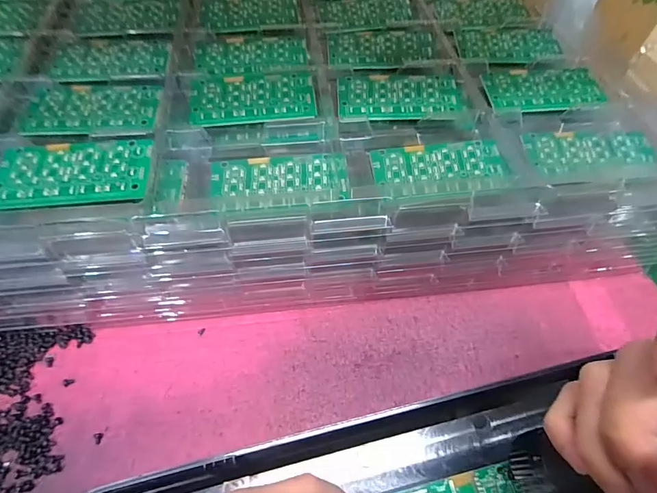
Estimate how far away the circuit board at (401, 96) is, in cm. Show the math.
Endpoints: (337, 98), (462, 95)
Physical size ≈ 10.0 cm
Apparent size = √((462 - 337)² + (98 - 95)²) = 125 px
Focal length ≈ 390 px
Depth = focal length × physical size / apparent size = 390 × 10.0 / 125 = 31.2 cm
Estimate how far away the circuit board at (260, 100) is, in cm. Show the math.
Endpoints: (189, 103), (314, 94)
Physical size ≈ 9.7 cm
Apparent size = √((314 - 189)² + (103 - 94)²) = 125 px
Depth = focal length × physical size / apparent size = 390 × 9.7 / 125 = 30.3 cm
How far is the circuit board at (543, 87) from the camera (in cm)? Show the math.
Endpoints: (485, 93), (601, 89)
Physical size ≈ 9.5 cm
Apparent size = √((601 - 485)² + (93 - 89)²) = 116 px
Depth = focal length × physical size / apparent size = 390 × 9.5 / 116 = 31.9 cm
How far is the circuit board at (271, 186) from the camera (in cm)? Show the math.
Endpoints: (209, 188), (348, 177)
Physical size ≈ 9.5 cm
Apparent size = √((348 - 209)² + (188 - 177)²) = 139 px
Depth = focal length × physical size / apparent size = 390 × 9.5 / 139 = 26.7 cm
